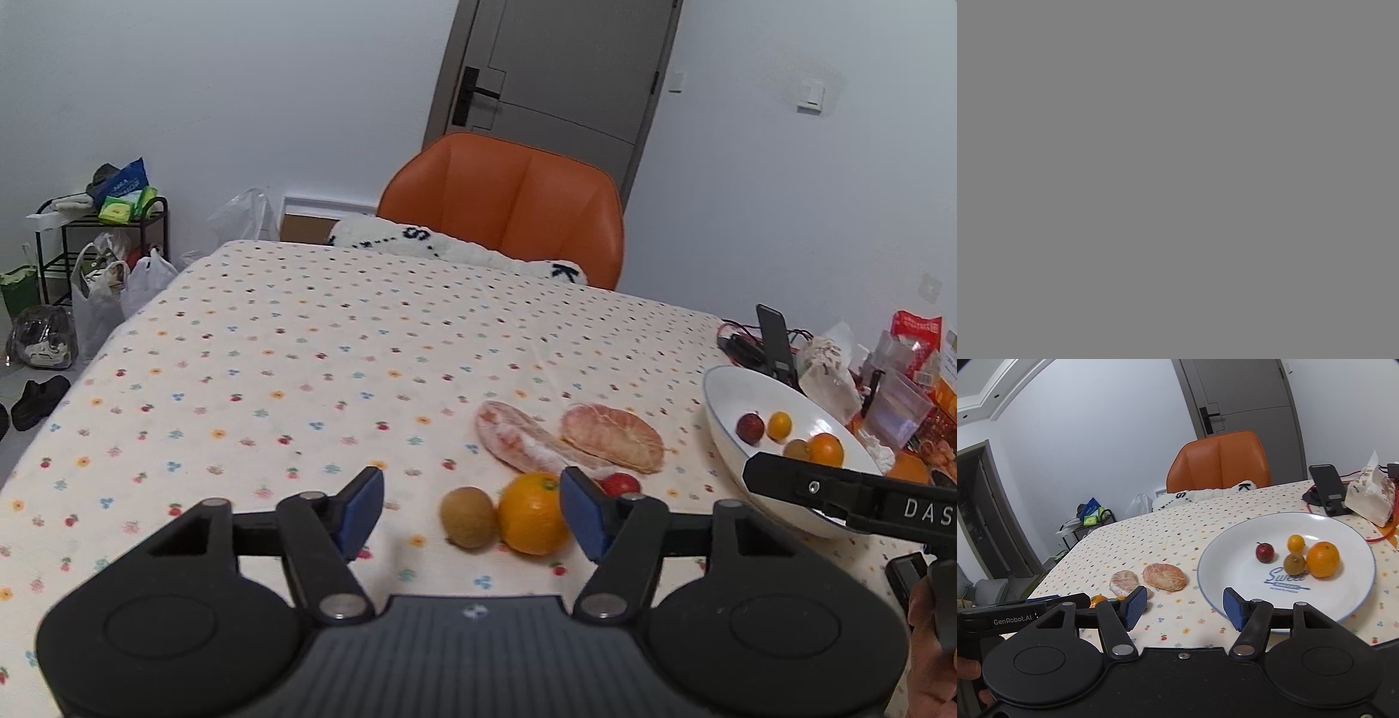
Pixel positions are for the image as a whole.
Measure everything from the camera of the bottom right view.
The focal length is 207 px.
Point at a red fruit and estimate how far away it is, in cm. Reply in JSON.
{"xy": [1264, 552], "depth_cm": 24.5}
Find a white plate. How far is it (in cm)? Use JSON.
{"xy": [1235, 571], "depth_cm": 25.3}
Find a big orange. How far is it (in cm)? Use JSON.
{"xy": [1323, 559], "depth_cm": 18.1}
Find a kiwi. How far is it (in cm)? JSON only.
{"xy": [1294, 564], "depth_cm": 20.5}
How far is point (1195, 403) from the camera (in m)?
1.384
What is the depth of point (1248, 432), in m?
0.698
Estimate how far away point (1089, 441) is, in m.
1.635
